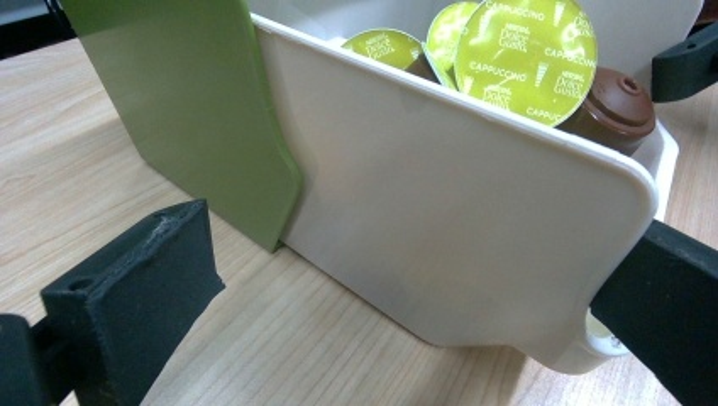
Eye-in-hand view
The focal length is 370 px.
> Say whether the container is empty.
No, the container has capsules in it.
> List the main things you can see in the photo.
Coffee capsules, white container, green panel, wooden surface, black gripper fingers
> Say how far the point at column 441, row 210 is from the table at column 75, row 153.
about 25.9 cm
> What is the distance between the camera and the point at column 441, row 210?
about 9.1 cm
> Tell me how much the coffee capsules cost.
Can't tell from the photo
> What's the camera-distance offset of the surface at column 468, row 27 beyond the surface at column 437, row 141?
about 4.4 cm
